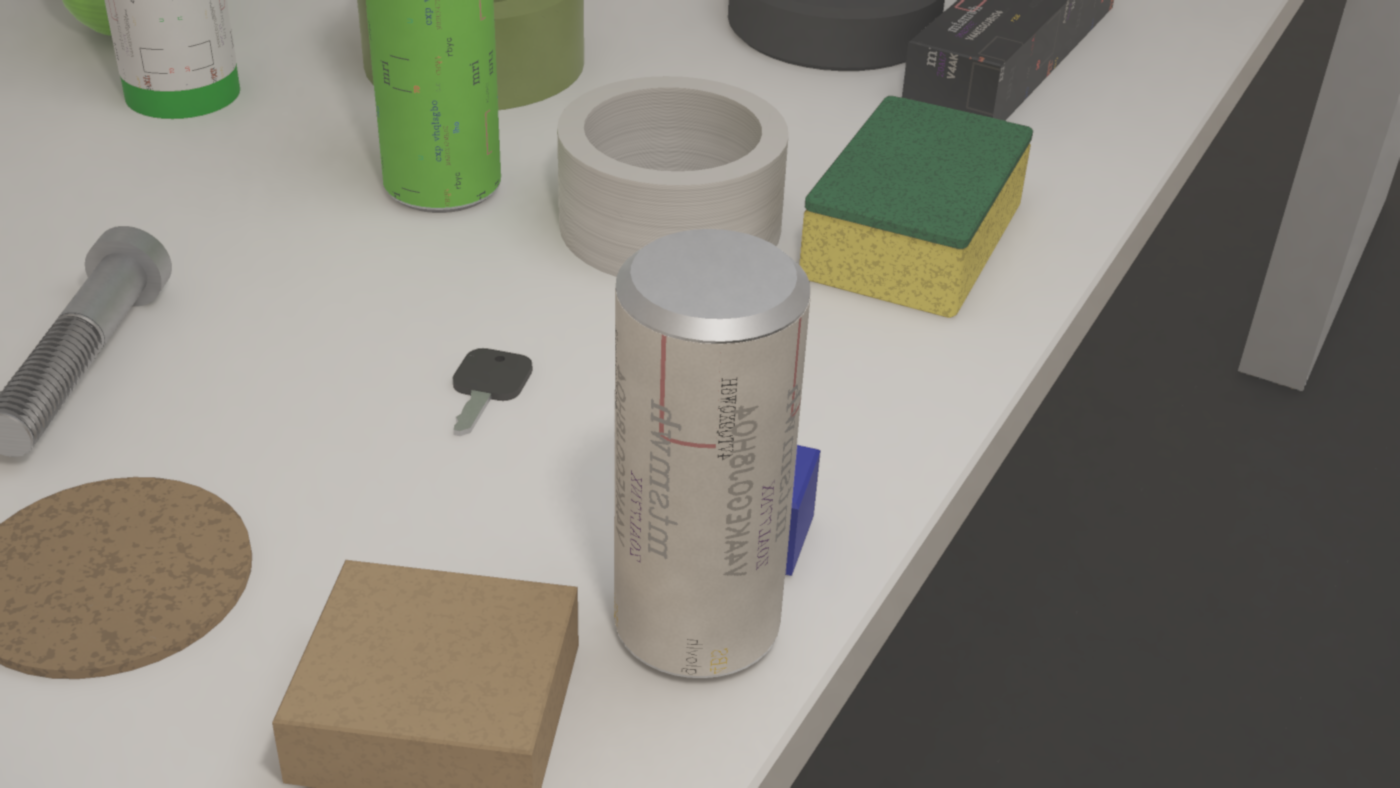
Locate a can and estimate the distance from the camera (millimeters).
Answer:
(705, 447), 435 millimeters

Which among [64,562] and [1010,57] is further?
[1010,57]

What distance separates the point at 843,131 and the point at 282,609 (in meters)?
0.395

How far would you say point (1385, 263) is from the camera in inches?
98.23

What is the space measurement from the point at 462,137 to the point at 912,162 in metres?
0.193

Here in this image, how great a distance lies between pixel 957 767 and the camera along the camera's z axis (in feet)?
5.459

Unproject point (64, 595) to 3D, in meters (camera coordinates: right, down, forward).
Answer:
(-0.202, 0.064, 0.508)

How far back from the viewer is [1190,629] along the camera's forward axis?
1.838 metres

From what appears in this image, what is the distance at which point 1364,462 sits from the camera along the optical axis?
2095 millimetres

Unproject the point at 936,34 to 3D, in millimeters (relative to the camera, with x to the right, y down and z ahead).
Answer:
(116, -177, 786)

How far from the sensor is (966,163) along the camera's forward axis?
0.682 m

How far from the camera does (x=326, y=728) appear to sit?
1.441 ft

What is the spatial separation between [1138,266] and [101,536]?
2.134m

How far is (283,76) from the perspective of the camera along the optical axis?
2.666 ft

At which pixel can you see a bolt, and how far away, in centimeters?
(81, 332), 59.2 centimeters

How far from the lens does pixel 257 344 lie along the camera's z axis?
2.056 feet

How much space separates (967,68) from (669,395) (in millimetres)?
402

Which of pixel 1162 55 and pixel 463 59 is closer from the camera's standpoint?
pixel 463 59

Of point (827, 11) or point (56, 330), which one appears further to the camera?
point (827, 11)
